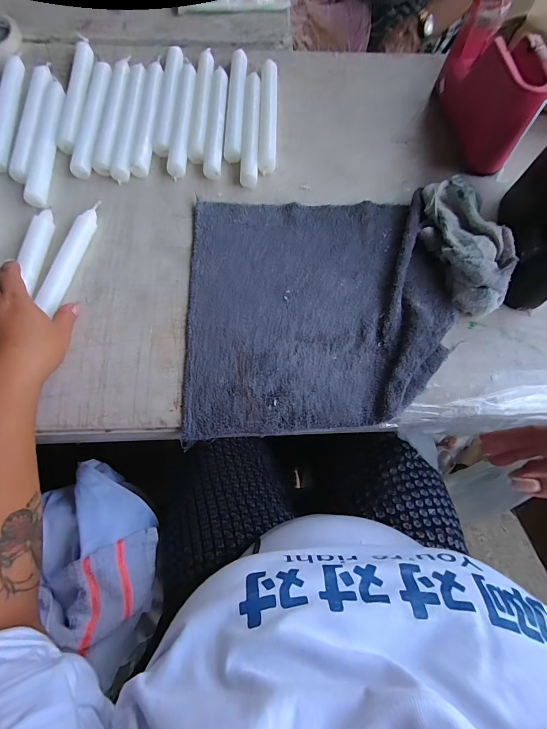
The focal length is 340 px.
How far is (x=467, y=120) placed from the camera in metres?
0.498

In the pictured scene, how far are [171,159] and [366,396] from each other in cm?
38.0

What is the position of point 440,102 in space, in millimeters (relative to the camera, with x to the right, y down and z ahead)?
(243, -377, 539)

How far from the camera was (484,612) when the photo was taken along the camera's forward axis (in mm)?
201

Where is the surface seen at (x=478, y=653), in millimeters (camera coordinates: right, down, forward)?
(113, 161, 180)

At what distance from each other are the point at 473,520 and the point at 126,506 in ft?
3.362

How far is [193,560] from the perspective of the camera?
0.410 m

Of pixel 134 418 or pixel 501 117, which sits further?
pixel 501 117

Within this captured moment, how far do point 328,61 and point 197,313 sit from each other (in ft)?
1.590

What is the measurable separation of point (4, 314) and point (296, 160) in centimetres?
39.7

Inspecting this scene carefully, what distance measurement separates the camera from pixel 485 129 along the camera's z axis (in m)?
0.475

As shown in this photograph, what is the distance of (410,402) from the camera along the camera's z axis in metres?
0.360

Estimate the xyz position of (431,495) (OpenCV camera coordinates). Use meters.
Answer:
(0.209, 0.177, 0.447)

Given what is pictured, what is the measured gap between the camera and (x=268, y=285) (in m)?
0.405

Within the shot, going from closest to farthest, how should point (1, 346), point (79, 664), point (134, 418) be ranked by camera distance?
point (79, 664) → point (1, 346) → point (134, 418)

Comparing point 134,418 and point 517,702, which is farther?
point 134,418

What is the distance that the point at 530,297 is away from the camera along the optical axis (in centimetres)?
40.7

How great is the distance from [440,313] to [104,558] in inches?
19.23

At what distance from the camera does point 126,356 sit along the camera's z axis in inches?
14.32

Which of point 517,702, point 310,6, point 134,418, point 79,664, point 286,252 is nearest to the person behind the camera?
point 517,702

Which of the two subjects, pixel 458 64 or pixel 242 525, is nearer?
pixel 242 525

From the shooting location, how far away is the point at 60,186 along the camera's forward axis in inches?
17.34

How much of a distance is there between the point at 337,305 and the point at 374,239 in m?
0.108
